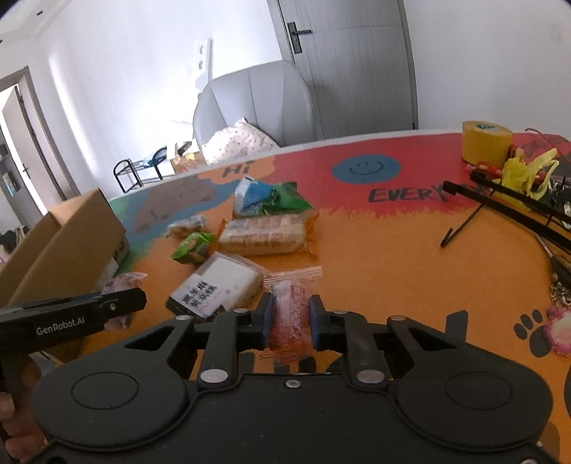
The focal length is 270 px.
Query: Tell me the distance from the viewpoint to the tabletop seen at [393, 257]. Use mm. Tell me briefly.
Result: Somewhere near 217mm.
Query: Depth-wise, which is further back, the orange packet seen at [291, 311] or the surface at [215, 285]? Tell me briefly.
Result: The surface at [215, 285] sits farther back.
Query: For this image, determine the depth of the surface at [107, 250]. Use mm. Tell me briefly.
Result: That's 272mm.
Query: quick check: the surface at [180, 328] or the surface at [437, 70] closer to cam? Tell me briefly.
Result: The surface at [180, 328] is closer.
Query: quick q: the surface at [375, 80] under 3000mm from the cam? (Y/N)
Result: Y.
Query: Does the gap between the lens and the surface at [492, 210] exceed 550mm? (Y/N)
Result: N.
